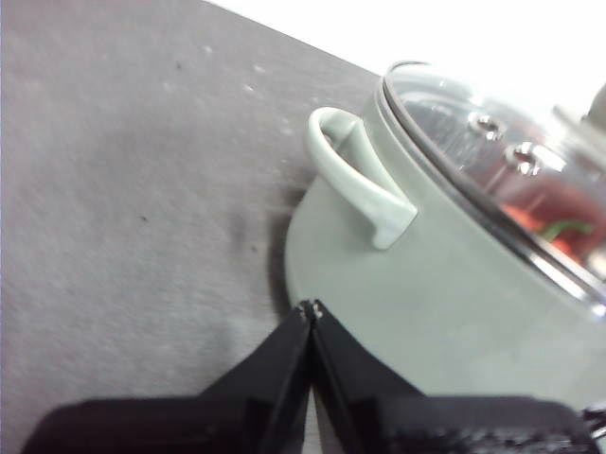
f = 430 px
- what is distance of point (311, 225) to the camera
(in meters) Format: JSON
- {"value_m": 0.238}
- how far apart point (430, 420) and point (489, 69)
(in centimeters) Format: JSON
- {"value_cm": 91.5}
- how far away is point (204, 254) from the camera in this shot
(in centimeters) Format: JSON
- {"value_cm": 27.4}
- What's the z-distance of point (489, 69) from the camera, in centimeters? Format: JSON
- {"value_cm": 83.9}
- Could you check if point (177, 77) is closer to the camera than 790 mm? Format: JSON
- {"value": true}
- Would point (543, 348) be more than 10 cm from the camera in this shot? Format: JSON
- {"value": true}
